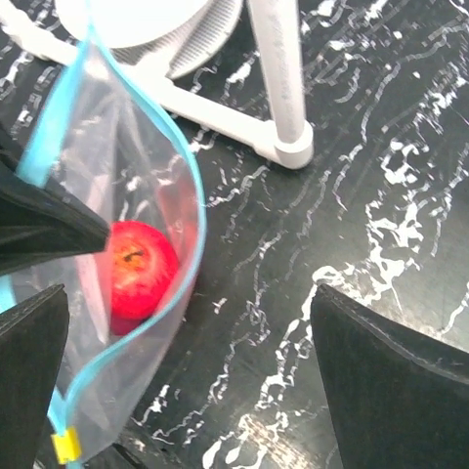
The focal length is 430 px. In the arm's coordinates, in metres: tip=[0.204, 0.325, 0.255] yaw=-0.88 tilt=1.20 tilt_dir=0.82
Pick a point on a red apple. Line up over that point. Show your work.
Red apple: at (140, 266)
Going straight down, the gripper lands at: (276, 339)
Error right in the picture ≈ -0.084 m
Error up in the picture ≈ 0.050 m
Picture right, in the arm's axes = (cos(yaw), sin(yaw)) = (cos(-0.88), sin(-0.88)) = (0.637, -0.771)
Picture up, in the arm's axes = (-sin(yaw), cos(yaw)) = (0.771, 0.637)
Move = error right × picture right + error up × picture up = -0.084 × (0.637, -0.771) + 0.050 × (0.771, 0.637) = (-0.015, 0.097) m
Goal = tip + move = (0.204, 0.325) + (-0.015, 0.097) = (0.189, 0.422) m
Length of the move = √((-0.015)² + 0.097²) = 0.098 m
Lined up before moving (within 0.02 m)? 0.098 ≥ 0.02, so no
